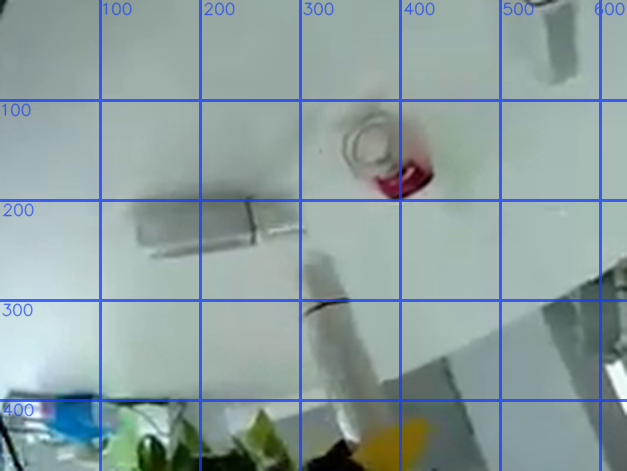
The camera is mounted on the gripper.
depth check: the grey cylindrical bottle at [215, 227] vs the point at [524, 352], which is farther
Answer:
the point at [524, 352]
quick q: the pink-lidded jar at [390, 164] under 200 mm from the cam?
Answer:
no
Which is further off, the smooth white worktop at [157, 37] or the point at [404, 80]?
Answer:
the point at [404, 80]
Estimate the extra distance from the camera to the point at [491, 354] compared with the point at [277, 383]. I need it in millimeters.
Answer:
approx. 1899 mm
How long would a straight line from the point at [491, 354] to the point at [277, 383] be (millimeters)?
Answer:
approx. 2255 mm
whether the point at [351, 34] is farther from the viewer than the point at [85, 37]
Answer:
yes
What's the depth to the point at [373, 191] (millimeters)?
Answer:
approx. 396 mm
